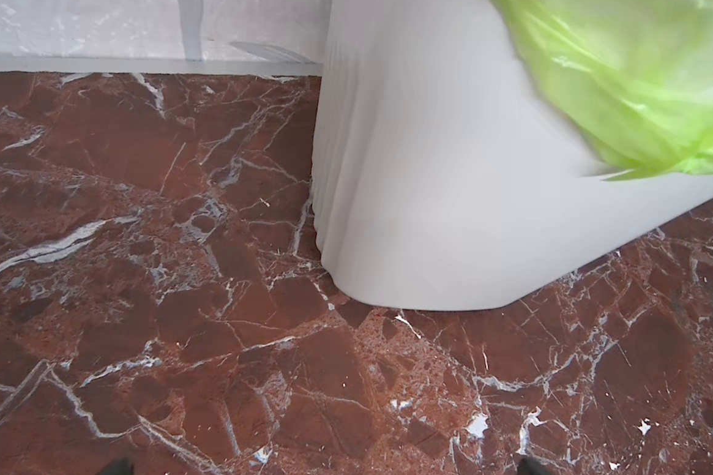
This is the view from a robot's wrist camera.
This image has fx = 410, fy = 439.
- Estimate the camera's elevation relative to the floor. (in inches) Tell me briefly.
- It's 13.1 inches up.
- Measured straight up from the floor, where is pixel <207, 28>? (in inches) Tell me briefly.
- It's 0.7 inches up.
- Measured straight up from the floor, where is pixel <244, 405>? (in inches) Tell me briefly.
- It's 0.0 inches up.
